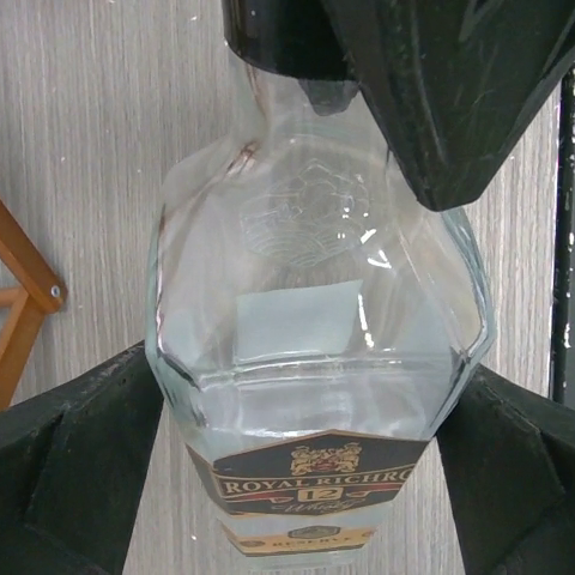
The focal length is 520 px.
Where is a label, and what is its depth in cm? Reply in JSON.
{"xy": [333, 472], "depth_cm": 11.2}
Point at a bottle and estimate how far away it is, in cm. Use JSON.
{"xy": [319, 340], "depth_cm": 8.8}
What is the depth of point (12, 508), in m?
0.07
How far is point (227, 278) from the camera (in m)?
0.09
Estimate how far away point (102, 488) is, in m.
0.10
